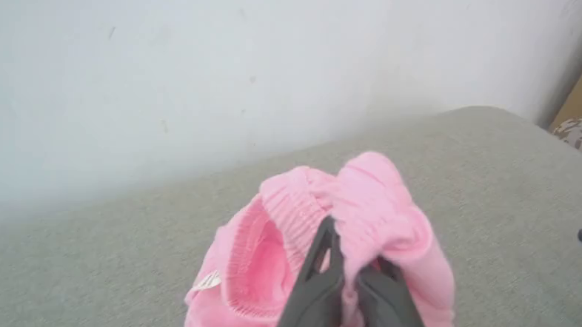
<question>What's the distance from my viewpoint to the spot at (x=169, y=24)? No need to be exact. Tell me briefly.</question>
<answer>Roughly 18 in from the viewpoint.</answer>
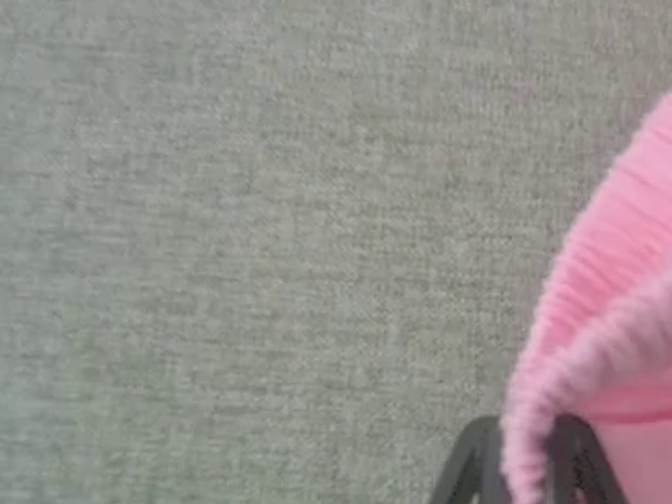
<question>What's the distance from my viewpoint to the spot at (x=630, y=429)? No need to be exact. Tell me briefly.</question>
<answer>Roughly 4 in from the viewpoint.</answer>
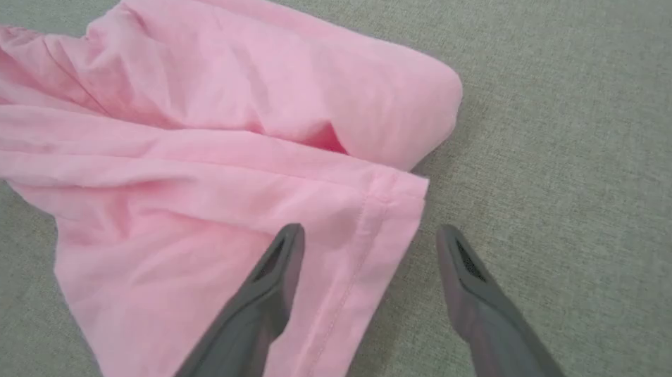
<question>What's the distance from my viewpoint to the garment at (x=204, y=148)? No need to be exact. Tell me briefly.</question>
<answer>Roughly 6 in from the viewpoint.</answer>
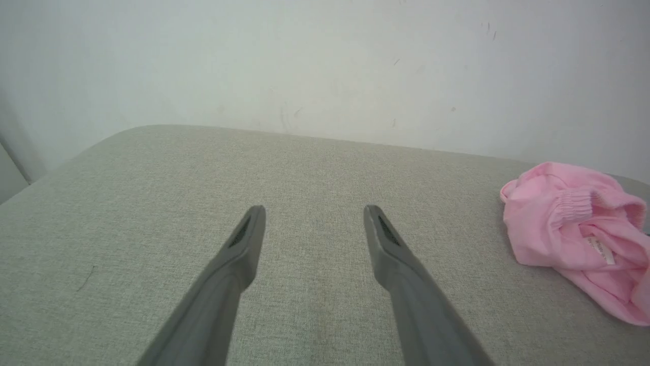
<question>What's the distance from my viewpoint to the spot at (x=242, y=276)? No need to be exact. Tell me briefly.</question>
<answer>Roughly 3 in from the viewpoint.</answer>
